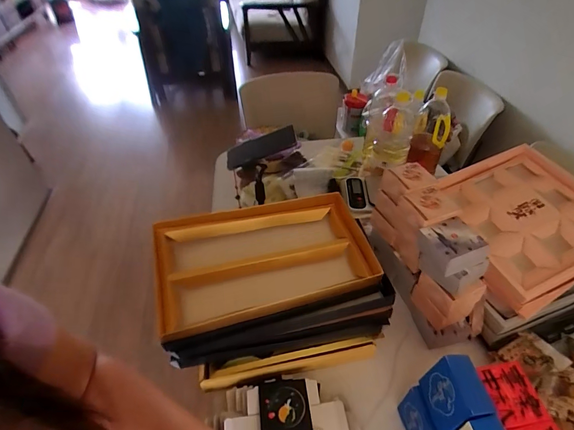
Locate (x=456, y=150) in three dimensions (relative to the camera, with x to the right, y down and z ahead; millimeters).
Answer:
(702, -267, 1399)

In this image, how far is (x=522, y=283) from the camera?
63.7cm

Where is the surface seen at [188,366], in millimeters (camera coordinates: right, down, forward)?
(-177, 275, 644)

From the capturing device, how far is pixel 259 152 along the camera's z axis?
0.803m

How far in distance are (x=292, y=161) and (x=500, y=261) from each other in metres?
0.627

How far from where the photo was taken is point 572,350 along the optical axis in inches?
25.75

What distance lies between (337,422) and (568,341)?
504 millimetres

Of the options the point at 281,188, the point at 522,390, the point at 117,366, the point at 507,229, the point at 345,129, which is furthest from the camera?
the point at 345,129

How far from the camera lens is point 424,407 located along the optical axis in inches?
21.35

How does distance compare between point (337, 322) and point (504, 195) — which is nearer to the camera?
point (337, 322)

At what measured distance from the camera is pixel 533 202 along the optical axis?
73.0cm

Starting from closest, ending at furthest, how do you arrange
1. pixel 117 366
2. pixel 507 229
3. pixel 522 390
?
pixel 117 366
pixel 522 390
pixel 507 229

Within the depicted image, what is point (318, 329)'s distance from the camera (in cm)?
65.0

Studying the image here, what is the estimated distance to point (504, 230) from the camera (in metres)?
0.720

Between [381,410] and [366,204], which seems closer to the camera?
[381,410]

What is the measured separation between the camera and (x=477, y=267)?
1.980 feet

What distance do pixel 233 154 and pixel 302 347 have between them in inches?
17.23

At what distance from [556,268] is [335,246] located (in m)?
0.428

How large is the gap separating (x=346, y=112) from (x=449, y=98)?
529 mm

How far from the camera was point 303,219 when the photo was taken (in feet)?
2.459

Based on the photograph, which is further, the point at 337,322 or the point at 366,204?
the point at 366,204

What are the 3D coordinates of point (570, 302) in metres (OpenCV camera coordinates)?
(0.591, 0.183, 0.688)

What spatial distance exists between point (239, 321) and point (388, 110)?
68.7cm
